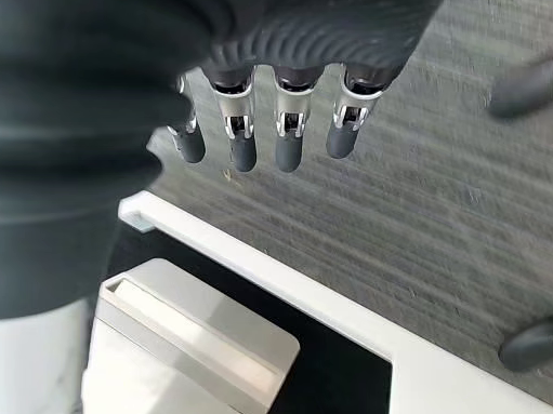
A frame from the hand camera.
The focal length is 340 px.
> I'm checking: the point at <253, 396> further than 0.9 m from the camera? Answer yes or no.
no
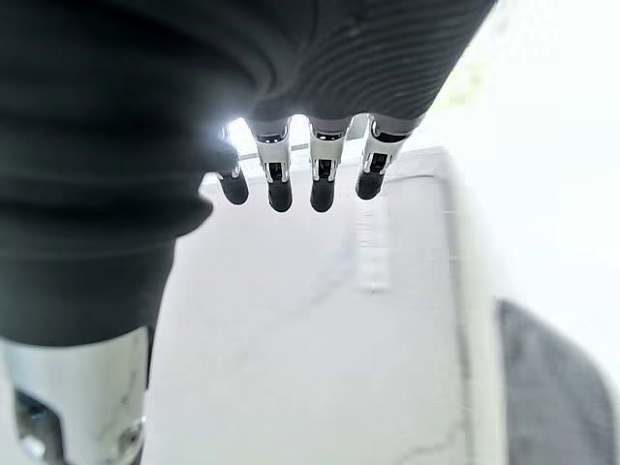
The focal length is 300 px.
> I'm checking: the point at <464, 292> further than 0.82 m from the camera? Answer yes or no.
no
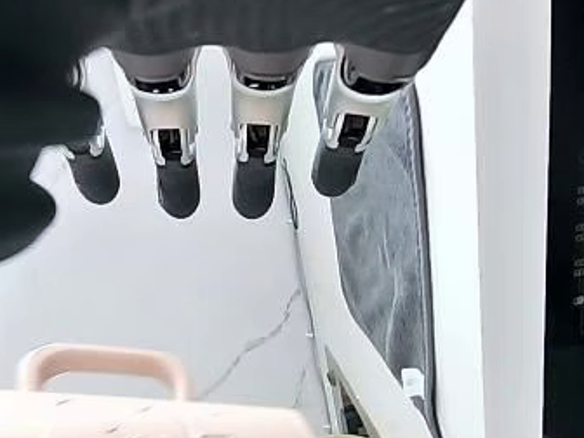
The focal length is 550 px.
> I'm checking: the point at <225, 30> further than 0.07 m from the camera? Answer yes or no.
yes
